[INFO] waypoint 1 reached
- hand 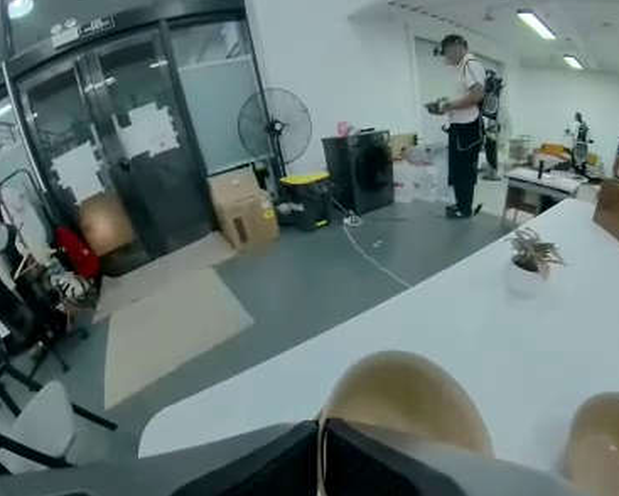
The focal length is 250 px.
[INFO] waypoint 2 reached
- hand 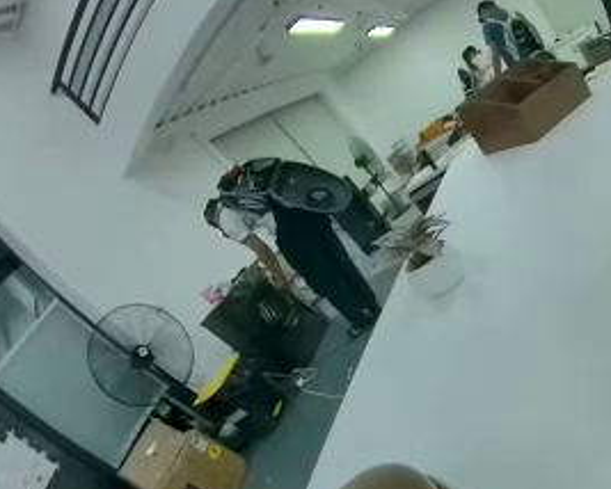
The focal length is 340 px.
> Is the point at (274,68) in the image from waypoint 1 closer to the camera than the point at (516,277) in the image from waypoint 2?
Nope.
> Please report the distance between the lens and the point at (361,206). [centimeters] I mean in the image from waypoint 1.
281 cm.
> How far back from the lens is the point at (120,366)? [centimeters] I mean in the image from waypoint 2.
268 cm.
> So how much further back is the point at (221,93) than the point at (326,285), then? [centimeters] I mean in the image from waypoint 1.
100 cm.
